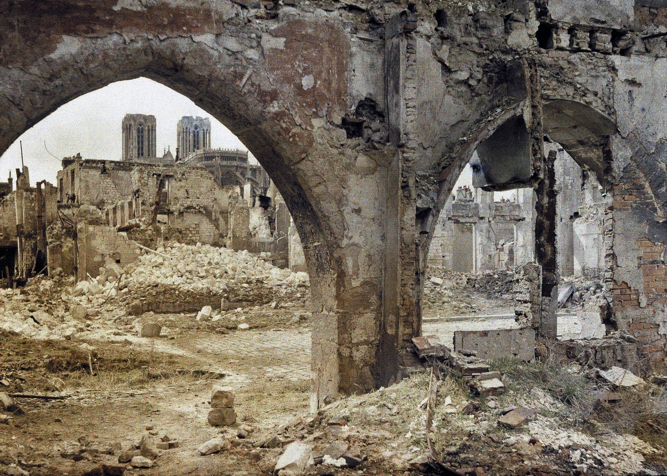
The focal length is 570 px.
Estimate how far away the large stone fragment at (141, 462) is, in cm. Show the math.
Edges: (130, 462), (153, 462)
Real span: about 16.3 cm
Span in pixels = 153 - 130 = 23 px
Depth = focal length * real span / span in pixels = 570 * 16.3 / 23 = 404.0 cm
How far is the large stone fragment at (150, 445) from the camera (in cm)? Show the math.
Edges: (147, 435), (148, 457)
Real span: about 16.3 cm
Span in pixels = sqrt((148 - 147)^2 + (457 - 435)^2) = 22 px
Depth = focal length * real span / span in pixels = 570 * 16.3 / 22 = 422.3 cm
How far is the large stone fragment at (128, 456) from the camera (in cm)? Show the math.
Edges: (117, 459), (139, 450)
Real span: about 16.8 cm
Span in pixels = sqrt((139 - 117)^2 + (459 - 450)^2) = 24 px
Depth = focal length * real span / span in pixels = 570 * 16.8 / 24 = 399.0 cm
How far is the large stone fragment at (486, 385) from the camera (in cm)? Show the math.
Edges: (469, 386), (502, 383)
Real span: about 28.3 cm
Span in pixels = sqrt((502 - 469)^2 + (386 - 383)^2) = 33 px
Depth = focal length * real span / span in pixels = 570 * 28.3 / 33 = 488.8 cm
